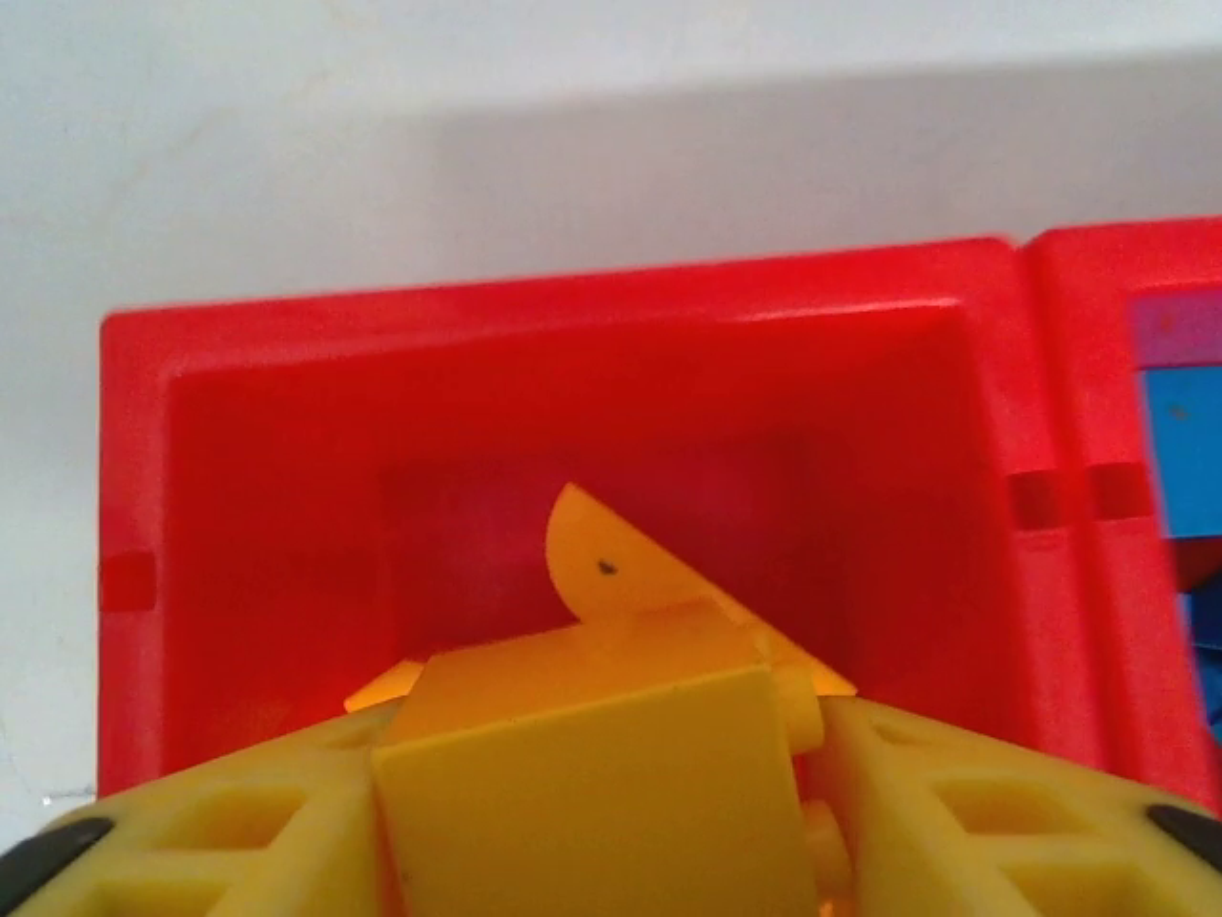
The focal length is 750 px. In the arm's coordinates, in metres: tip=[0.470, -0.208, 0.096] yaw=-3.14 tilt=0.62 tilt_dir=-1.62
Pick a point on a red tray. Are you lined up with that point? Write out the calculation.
Red tray: at (337, 469)
Going straight down, the gripper lands at: (624, 737)
Gap right in the image ≈ -0.053 m
Gap up in the image ≈ 0.041 m
Image right, in the arm's axes = (cos(yaw), sin(yaw)) = (cos(-3.14), sin(-3.14)) = (-1.000, -0.002)
Image up, in the arm's axes = (-sin(yaw), cos(yaw)) = (0.002, -1.000)
Move = gap right · image right + gap up · image up = -0.053 · (-1.000, -0.002) + 0.041 · (0.002, -1.000) = (0.053, -0.041) m
Target = tip + move = (0.470, -0.208) + (0.053, -0.041) = (0.523, -0.249) m
Distance to move = √(0.053² + (-0.041)²) = 0.067 m
Lined up (within 0.02 m)? 0.067 ≥ 0.02, so no
